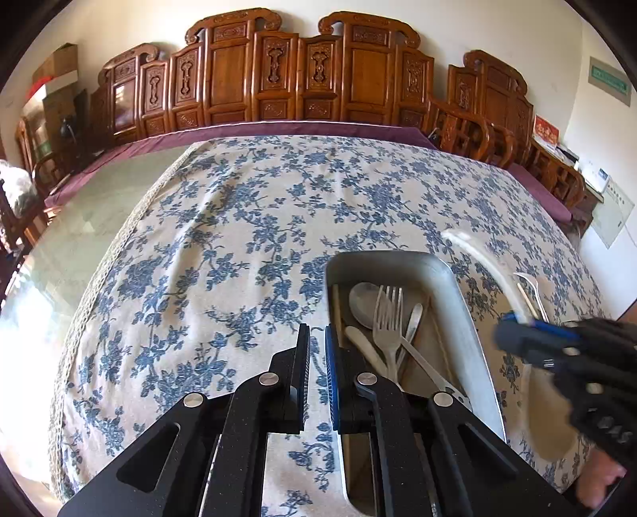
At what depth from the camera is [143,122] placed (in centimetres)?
93.9

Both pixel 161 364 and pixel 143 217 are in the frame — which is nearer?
pixel 161 364

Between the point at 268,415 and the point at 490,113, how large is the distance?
164.4 centimetres

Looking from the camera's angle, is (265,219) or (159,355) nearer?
(159,355)

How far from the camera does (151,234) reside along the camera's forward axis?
0.295 metres

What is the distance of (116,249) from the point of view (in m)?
0.273

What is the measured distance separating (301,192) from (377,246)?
154 mm

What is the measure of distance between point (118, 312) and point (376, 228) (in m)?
0.343

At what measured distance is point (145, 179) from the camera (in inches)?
16.19

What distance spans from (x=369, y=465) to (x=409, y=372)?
0.295 feet

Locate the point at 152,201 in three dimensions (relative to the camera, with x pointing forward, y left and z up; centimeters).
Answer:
(35.1, 29.5, 12.4)

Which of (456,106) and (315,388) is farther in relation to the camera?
(456,106)

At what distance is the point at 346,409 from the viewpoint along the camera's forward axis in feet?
0.227

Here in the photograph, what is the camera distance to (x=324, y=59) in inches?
33.53

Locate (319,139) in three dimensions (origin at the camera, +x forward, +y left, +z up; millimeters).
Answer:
(540, -2, 322)

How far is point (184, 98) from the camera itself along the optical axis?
0.908 m

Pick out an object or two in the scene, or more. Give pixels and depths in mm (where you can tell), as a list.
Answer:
- spoon (364,302): 222 mm
- chopstick (526,298)
- metal tray (450,278): 206 mm
- ladle (485,262)
- fork (388,313): 216 mm

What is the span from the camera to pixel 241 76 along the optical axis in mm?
881
